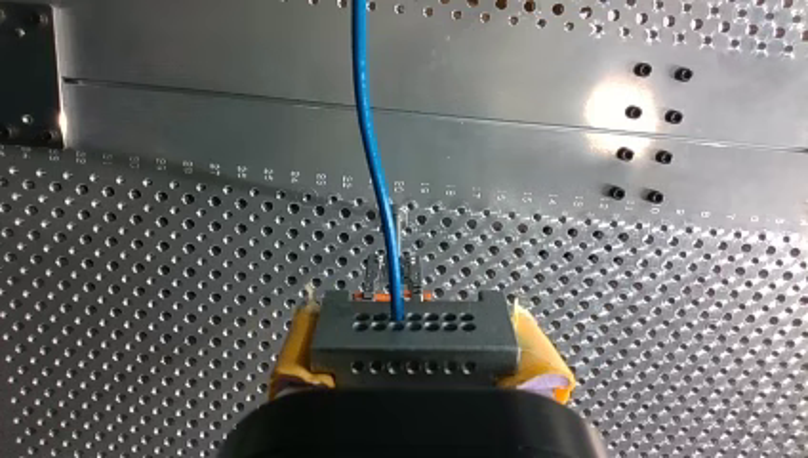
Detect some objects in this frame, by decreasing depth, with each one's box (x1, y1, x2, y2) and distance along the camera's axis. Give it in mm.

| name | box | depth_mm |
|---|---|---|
| black screw | [0, 126, 19, 139] | 420 |
| black screw | [675, 67, 694, 82] | 412 |

